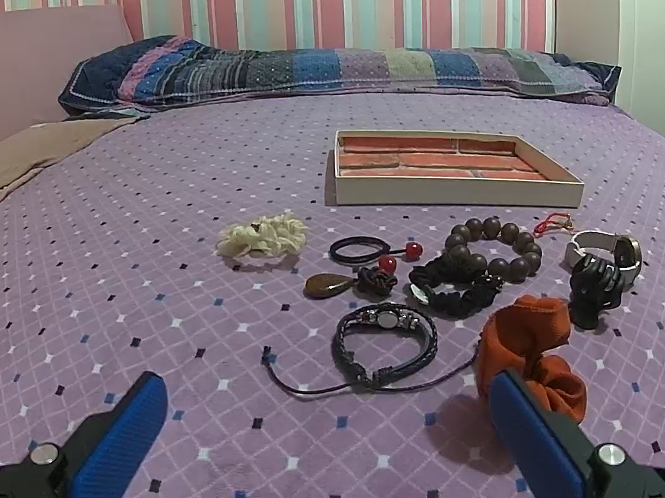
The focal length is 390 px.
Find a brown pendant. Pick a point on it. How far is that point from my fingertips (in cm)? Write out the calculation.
Where the fingertips would meet: at (325, 358), depth ≈ 13.1 cm
Brown pendant: at (323, 285), depth ≈ 31.2 cm
Ahead = object depth − fingertip depth = 31.2 − 13.1 = 18.1 cm
Right of the fingertips ≈ -0.2 cm
Down from the fingertips ≈ -1.2 cm
Straight-line distance = √(ahead² + right² + down²) = √(18.1² + (-0.2)² + (-1.2)²) = 18.1 cm
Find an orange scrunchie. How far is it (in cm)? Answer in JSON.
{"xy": [524, 328], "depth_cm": 17.8}
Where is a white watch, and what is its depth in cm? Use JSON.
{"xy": [624, 248], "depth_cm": 29.6}
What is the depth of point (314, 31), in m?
1.69
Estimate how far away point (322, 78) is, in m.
1.21
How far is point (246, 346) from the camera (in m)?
0.27
